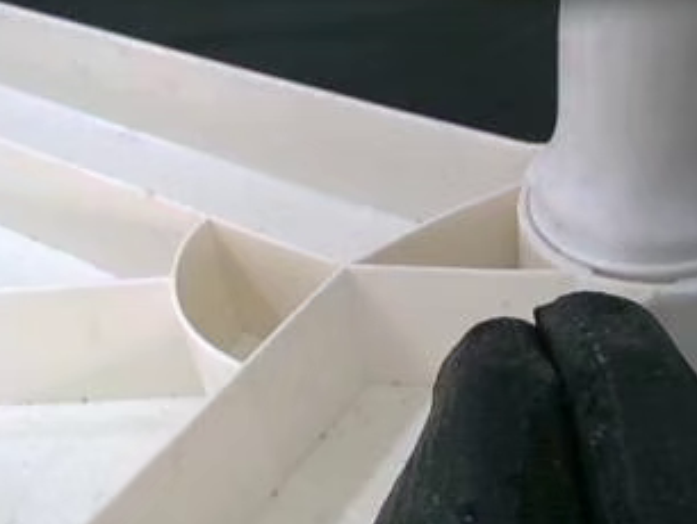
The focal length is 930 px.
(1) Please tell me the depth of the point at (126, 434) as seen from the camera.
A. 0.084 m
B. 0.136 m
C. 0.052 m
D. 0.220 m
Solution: D.
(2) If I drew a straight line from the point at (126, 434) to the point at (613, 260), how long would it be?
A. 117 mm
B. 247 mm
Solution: A.
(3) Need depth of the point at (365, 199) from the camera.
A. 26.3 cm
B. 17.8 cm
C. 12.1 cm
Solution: A.
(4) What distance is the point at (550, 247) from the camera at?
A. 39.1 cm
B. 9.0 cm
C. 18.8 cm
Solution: C.
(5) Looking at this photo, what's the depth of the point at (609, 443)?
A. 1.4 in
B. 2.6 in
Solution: B.
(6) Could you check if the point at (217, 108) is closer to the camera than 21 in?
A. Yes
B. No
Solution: A.
